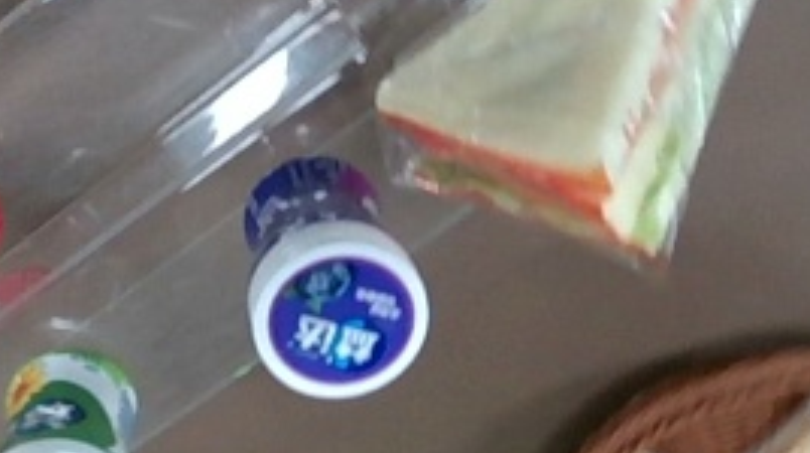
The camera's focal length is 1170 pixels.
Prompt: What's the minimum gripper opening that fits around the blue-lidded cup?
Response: 53 mm

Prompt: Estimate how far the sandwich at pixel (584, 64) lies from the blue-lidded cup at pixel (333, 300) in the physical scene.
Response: 103 mm

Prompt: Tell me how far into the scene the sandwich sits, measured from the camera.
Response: 343 mm

